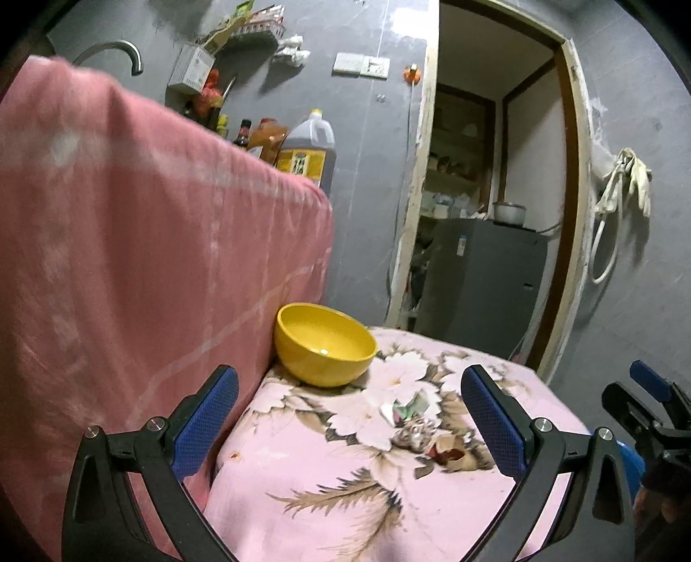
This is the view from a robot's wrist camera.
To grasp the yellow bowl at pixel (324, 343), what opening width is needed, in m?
~0.120 metres
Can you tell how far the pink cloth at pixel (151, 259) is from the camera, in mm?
~87 millimetres
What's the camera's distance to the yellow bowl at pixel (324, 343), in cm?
~39.3 centimetres
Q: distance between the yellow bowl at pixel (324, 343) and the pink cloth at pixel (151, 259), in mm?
~323 millimetres
